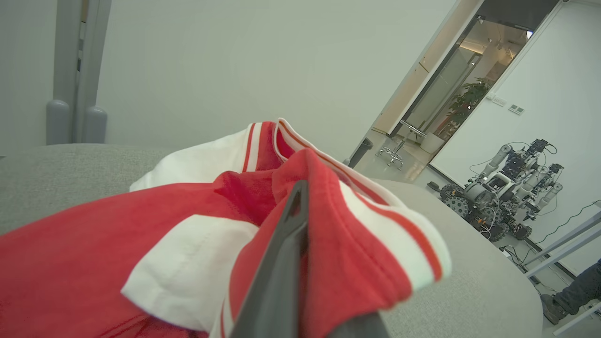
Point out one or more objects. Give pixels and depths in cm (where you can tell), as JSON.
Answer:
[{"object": "seat", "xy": [57, 174], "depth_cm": 22.4}, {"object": "clothing", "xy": [93, 244]}]

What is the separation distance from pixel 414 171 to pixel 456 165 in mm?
900

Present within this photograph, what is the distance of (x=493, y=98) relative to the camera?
3078 millimetres

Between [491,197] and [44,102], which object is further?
[491,197]

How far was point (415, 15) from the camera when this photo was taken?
0.790 meters

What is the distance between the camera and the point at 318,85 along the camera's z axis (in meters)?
0.779

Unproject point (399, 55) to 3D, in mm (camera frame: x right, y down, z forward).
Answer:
(386, -436, 874)

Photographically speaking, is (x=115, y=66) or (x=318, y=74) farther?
(x=318, y=74)

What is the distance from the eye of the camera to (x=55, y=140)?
1.646 ft

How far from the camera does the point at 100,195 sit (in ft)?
0.722

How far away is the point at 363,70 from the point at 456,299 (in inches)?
29.33

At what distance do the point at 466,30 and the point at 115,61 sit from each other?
4.400m

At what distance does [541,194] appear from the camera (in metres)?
2.449

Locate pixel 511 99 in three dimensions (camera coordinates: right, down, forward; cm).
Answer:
(278.3, -91.5, 291.3)

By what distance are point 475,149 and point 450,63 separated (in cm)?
139.9

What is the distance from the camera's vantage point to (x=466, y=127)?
330.1 centimetres

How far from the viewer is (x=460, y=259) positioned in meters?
0.463

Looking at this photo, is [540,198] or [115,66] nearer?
[115,66]
